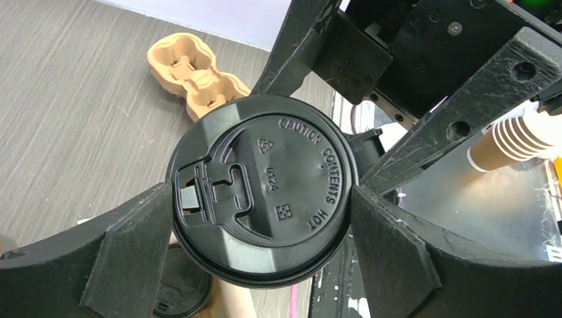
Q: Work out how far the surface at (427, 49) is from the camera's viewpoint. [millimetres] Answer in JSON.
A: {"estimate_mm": 167}
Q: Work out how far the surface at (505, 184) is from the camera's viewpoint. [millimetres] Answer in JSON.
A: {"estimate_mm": 755}
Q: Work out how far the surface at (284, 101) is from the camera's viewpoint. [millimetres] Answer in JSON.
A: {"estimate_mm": 155}
